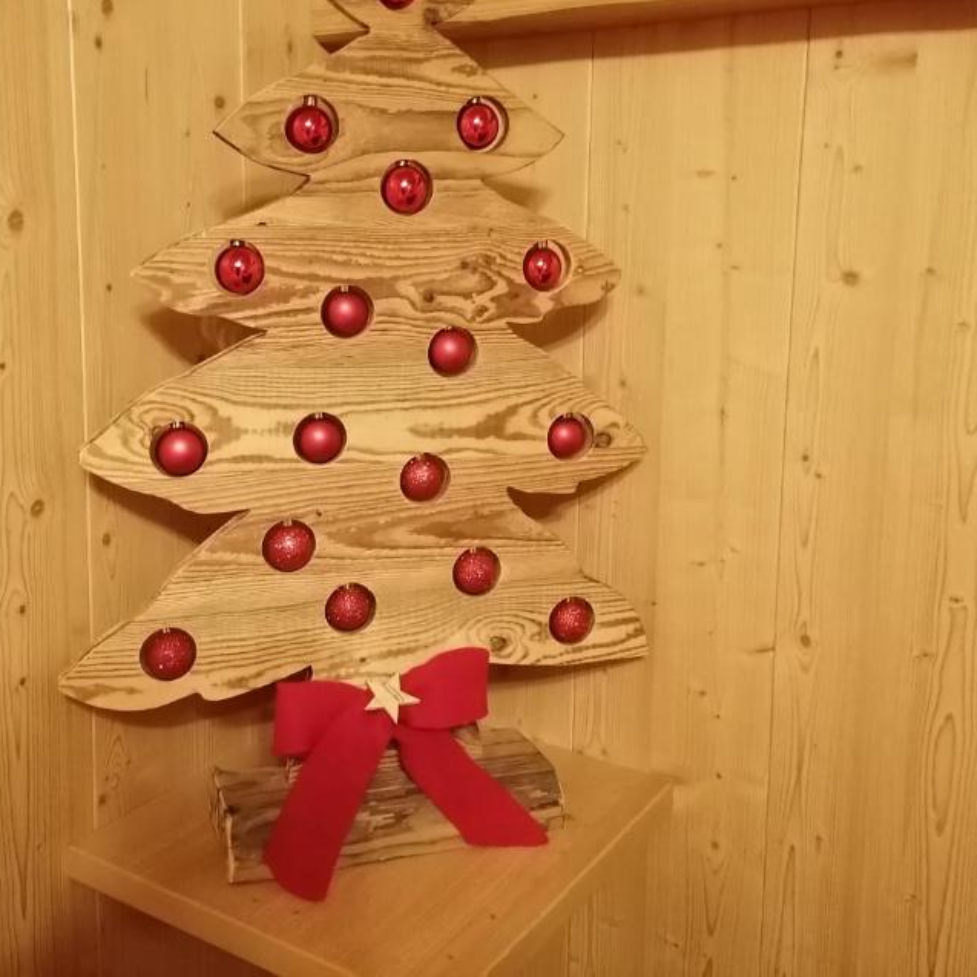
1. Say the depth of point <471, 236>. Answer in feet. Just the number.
4.7
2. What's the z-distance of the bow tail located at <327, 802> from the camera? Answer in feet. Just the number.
4.6
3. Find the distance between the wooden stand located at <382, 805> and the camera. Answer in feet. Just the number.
4.7
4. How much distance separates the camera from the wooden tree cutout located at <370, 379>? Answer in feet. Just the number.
4.7
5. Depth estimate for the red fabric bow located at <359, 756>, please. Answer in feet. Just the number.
4.6
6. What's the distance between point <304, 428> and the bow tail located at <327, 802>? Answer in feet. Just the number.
1.2
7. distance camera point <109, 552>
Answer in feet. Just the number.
4.9
